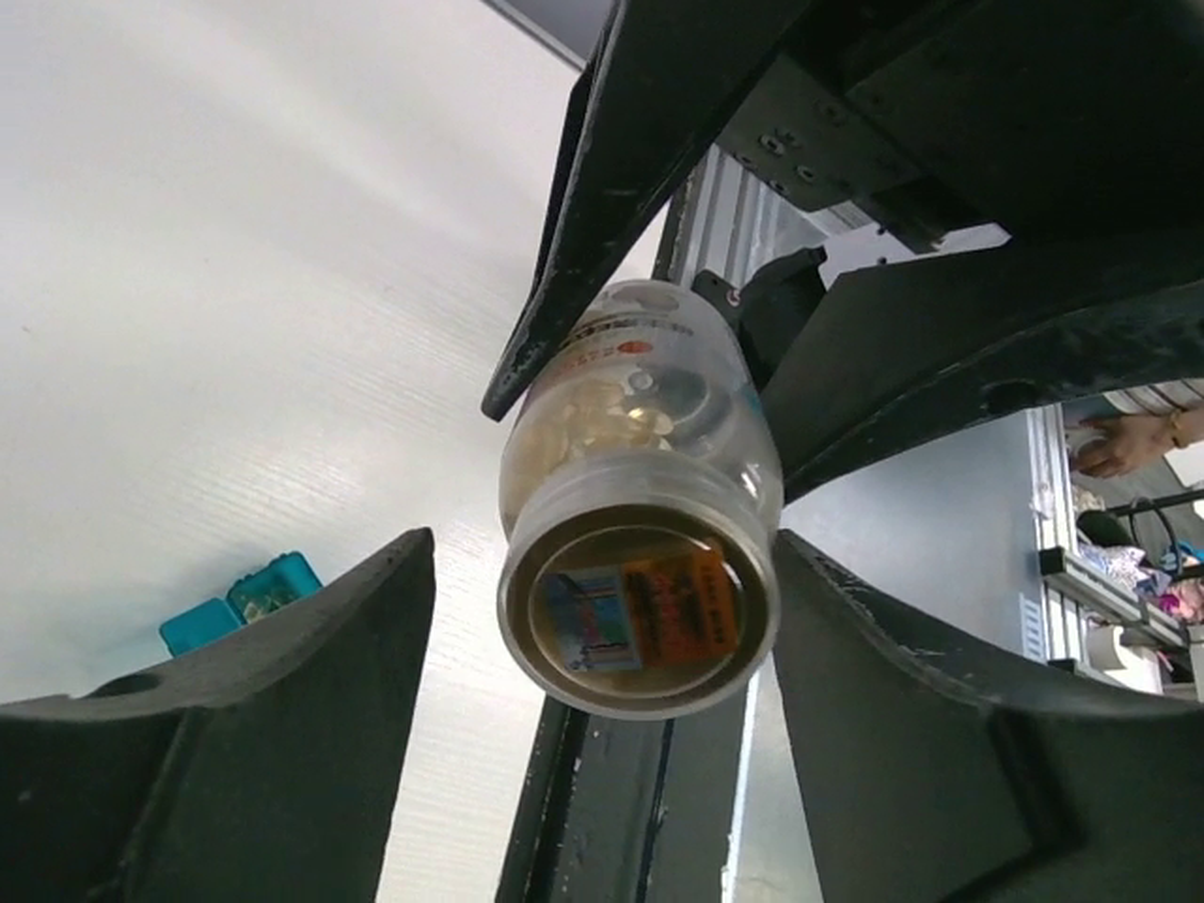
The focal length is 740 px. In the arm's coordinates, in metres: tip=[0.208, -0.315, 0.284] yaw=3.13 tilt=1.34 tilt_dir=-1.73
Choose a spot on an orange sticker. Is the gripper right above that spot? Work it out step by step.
Orange sticker: pixel (680, 597)
Spot straight below the gripper: (599, 544)
Gap right in the image ≈ -0.012 m, after correcting for the viewing angle (in raw pixels, the point is right of the landing spot)
Gap up in the image ≈ -0.021 m
Image right, in the arm's axes = (cos(yaw), sin(yaw)) = (cos(3.13), sin(3.13)) = (-1.000, 0.012)
Image up, in the arm's axes = (-sin(yaw), cos(yaw)) = (-0.012, -1.000)
Move = gap right × image right + gap up × image up = -0.012 × (-1.000, 0.012) + (-0.021) × (-0.012, -1.000) = (0.012, 0.021) m
Goal = tip + move = (0.208, -0.315) + (0.012, 0.021) = (0.220, -0.294) m
Distance to move = √(0.012² + 0.021²) = 0.024 m
Lined up (within 0.02 m)? 0.024 ≥ 0.02, so no
